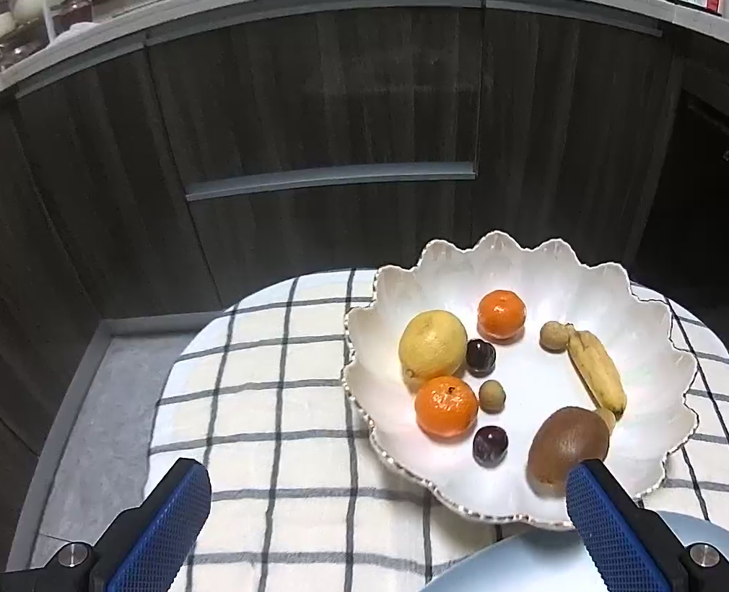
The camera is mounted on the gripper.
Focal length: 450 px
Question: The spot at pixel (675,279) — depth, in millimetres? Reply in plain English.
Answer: The spot at pixel (675,279) sits 744 millimetres from the camera.

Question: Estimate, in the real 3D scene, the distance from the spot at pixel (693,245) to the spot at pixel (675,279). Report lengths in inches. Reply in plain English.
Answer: Going straight from the spot at pixel (693,245) to the spot at pixel (675,279) covers 4 inches.

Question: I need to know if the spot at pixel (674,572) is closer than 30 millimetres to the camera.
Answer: no

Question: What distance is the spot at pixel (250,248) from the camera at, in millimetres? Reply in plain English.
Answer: Measured from the camera, the spot at pixel (250,248) is 957 millimetres away.

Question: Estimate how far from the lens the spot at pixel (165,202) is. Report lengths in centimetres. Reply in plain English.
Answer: The camera sees the spot at pixel (165,202) at a depth of 87 centimetres.

